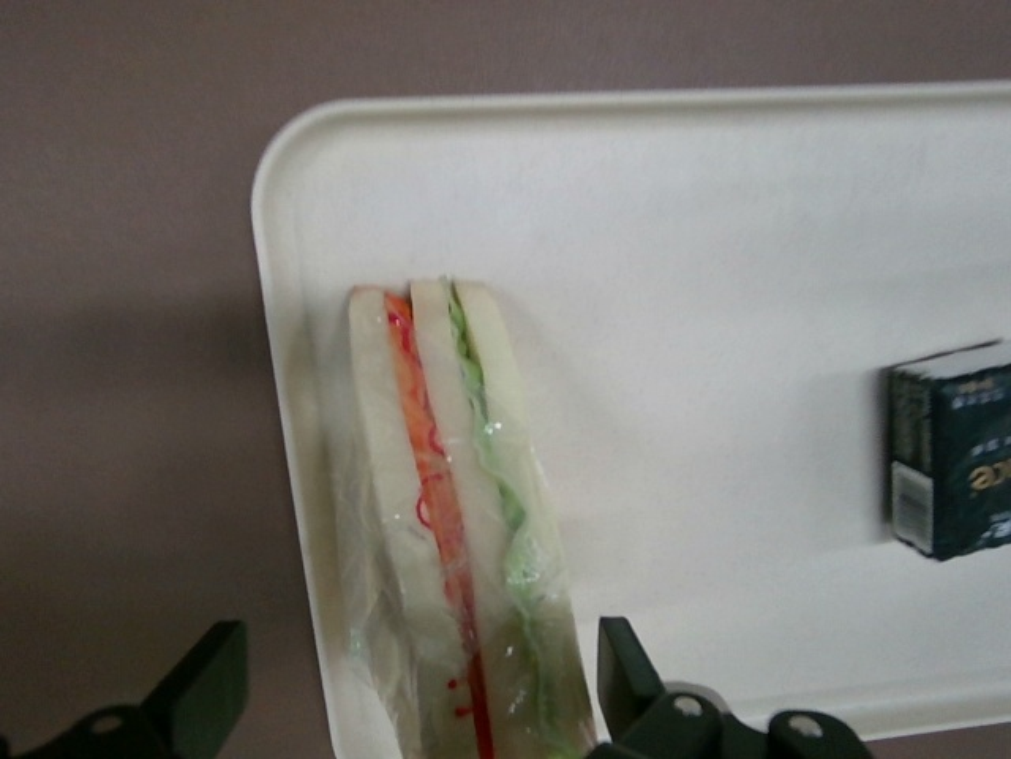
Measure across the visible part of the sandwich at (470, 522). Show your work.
Physical size: about 4.6 cm
Edge pixels: (376, 532), (552, 514)
Apparent size = sqrt((552 - 376)^2 + (532 - 514)^2) = 177 px
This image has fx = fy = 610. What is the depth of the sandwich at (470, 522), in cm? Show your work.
Depth = focal length * physical size / apparent size = 610 * 4.6 / 177 = 15.9 cm
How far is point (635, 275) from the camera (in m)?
0.218
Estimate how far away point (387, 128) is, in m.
0.198
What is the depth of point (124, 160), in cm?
19.5
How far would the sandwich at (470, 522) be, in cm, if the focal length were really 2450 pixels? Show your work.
Depth = focal length * physical size / apparent size = 2450 * 4.6 / 177 = 63.7 cm
